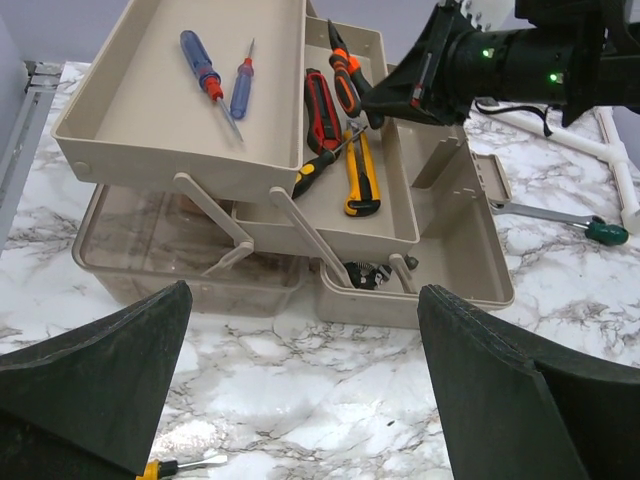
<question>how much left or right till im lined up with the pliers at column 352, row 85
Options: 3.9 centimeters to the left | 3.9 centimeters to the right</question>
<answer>3.9 centimeters to the right</answer>
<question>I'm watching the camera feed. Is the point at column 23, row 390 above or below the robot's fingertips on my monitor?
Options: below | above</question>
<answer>below</answer>
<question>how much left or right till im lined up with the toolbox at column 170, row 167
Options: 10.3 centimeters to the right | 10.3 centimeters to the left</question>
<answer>10.3 centimeters to the left</answer>
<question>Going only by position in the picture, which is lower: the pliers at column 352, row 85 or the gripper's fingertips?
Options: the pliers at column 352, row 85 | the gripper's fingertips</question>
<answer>the gripper's fingertips</answer>
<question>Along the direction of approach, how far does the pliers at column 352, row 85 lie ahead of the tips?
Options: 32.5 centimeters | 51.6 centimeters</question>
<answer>32.5 centimeters</answer>
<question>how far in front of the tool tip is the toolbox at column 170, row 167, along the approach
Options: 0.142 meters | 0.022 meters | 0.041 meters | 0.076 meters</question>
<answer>0.142 meters</answer>
